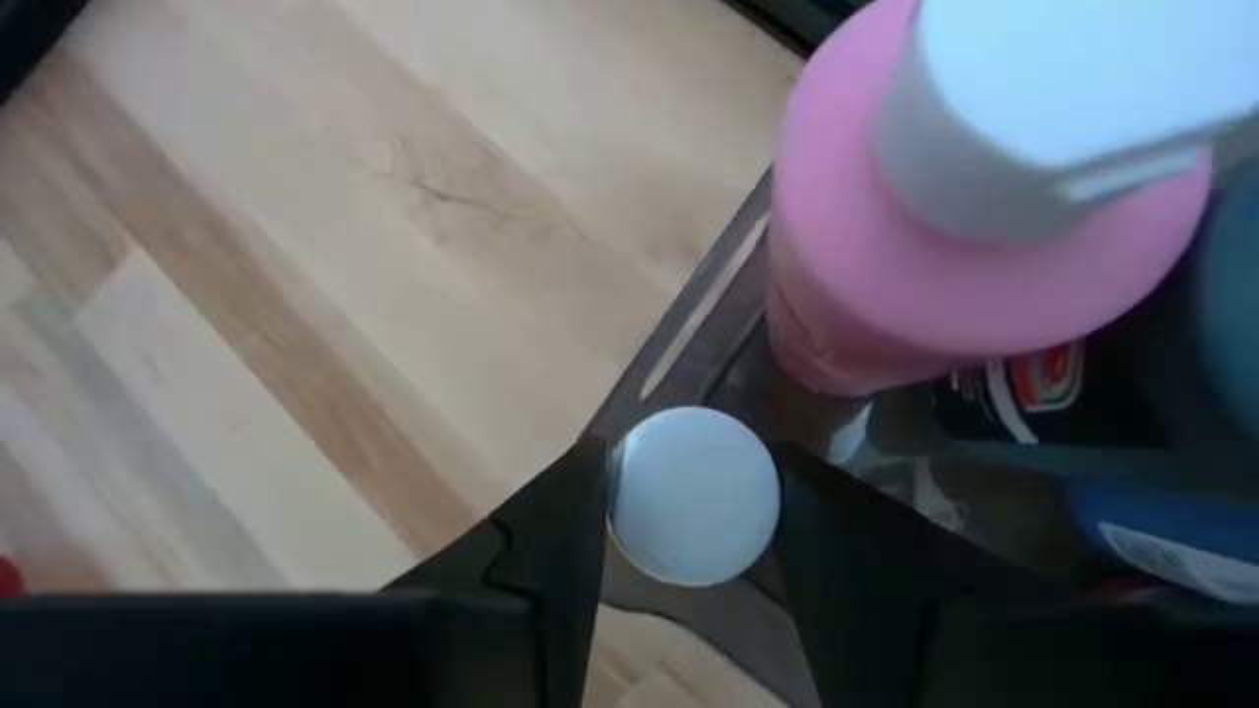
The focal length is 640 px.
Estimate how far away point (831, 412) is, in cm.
20.4
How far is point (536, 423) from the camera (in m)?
0.228
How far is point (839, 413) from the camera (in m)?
0.204
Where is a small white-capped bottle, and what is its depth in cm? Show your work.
Position in the image: (691, 494)
Edges: (694, 408), (694, 587)
Span in pixels = 587 - 408 = 179 px
Actual span: about 2.7 cm
Depth = focal length * actual span / span in pixels = 640 * 2.7 / 179 = 9.7 cm
